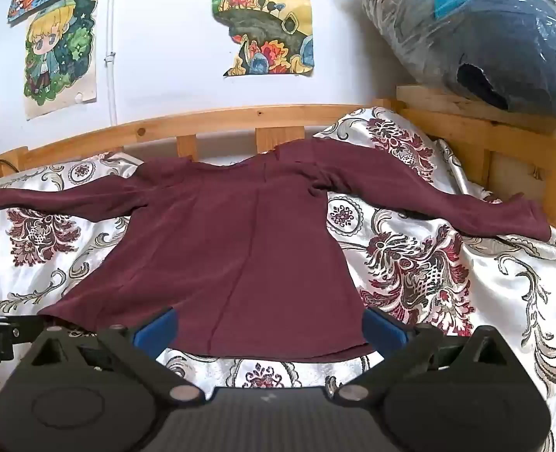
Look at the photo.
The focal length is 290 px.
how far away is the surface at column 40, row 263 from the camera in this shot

35.5 centimetres

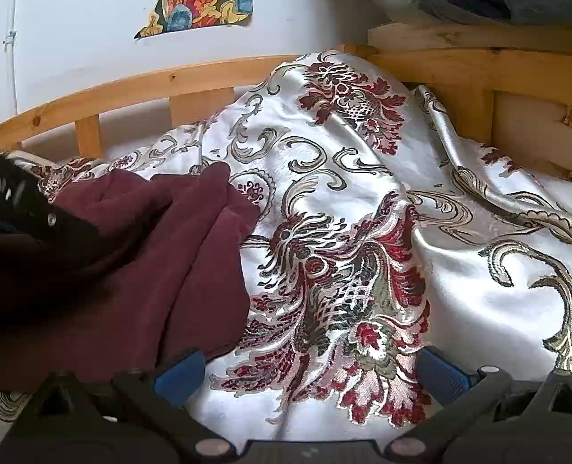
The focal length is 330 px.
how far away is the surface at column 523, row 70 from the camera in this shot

26.0 centimetres

